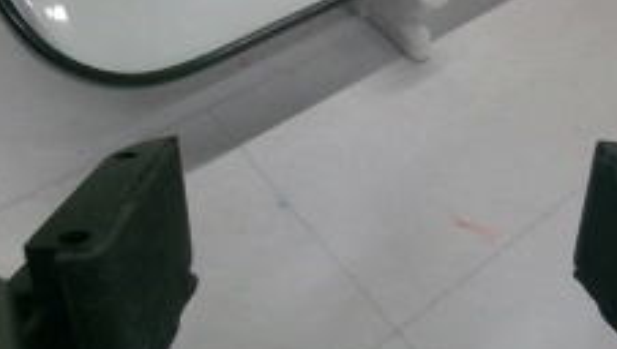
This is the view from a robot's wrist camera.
Prompt: What's the distance from my viewpoint to the spot at (x=124, y=295)?
(a) 539 millimeters
(b) 284 millimeters
(c) 79 millimeters
(d) 150 millimeters
Response: c

Prompt: Report the depth value at the spot at (x=268, y=91).
(a) 201 millimeters
(b) 133 millimeters
Response: a

Prompt: Checking: how far is the spot at (x=50, y=268) from the spot at (x=268, y=91)?
(a) 133 millimeters
(b) 262 millimeters
(c) 187 millimeters
Response: a

Prompt: How far is the spot at (x=124, y=295) to the spot at (x=446, y=214)?
(a) 118 millimeters
(b) 56 millimeters
Response: a

